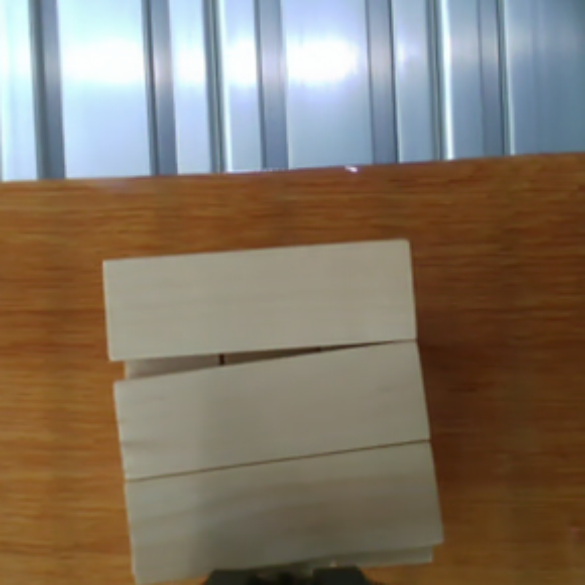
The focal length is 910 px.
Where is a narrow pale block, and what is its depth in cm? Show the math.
Position in the image: (259, 299)
Endpoints: (108, 310), (412, 289)
Span in pixels = √((412 − 108)² + (310 − 289)²) = 305 px
True span ≈ 7.4 cm
Distance = focal length × true span ÷ span in pixels = 910 × 7.4 ÷ 305 = 22.1 cm
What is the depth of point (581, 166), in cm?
32.4
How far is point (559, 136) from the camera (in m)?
0.327
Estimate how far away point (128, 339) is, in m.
0.220
